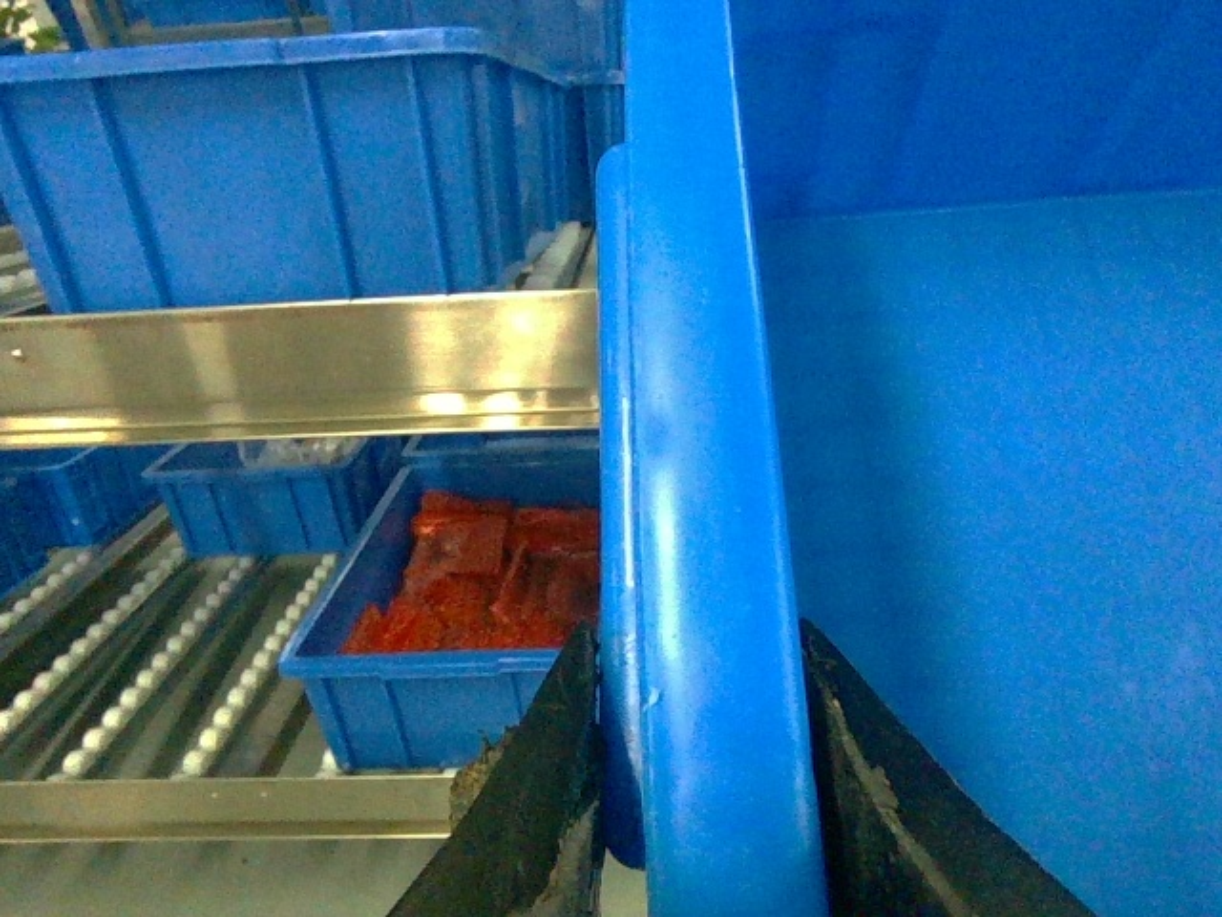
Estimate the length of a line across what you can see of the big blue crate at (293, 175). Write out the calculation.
Actual size ≈ 15.2 cm
Edge pixels: (286, 39), (300, 299)
Apparent size = √((300 − 286)² + (299 − 39)²) = 260 px
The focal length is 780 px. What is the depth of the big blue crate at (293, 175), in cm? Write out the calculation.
Depth = focal length × actual size ÷ apparent size = 780 × 15.2 ÷ 260 = 45.6 cm
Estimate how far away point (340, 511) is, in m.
1.26
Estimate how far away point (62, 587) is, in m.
1.25
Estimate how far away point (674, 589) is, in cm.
7.6
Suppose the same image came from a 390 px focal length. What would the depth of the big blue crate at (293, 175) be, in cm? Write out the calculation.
Depth = focal length × actual size ÷ apparent size = 390 × 15.2 ÷ 260 = 22.8 cm
